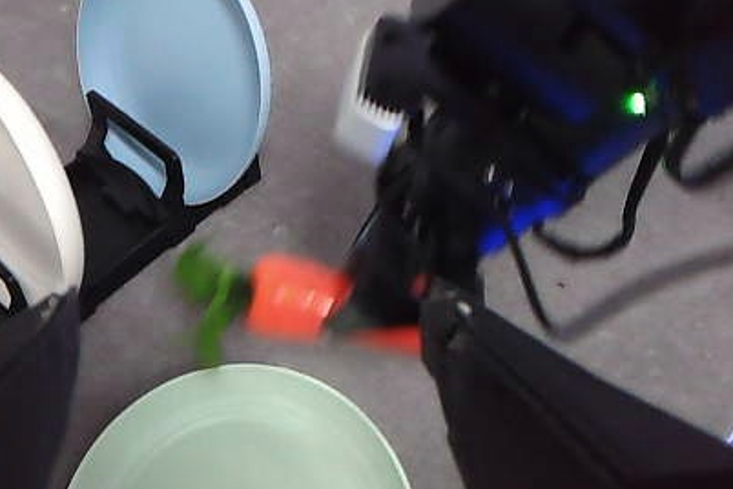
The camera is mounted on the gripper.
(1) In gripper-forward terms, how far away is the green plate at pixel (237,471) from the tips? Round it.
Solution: 28 cm more.
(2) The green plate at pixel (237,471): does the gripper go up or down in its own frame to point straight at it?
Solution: It's down in the gripper's frame.
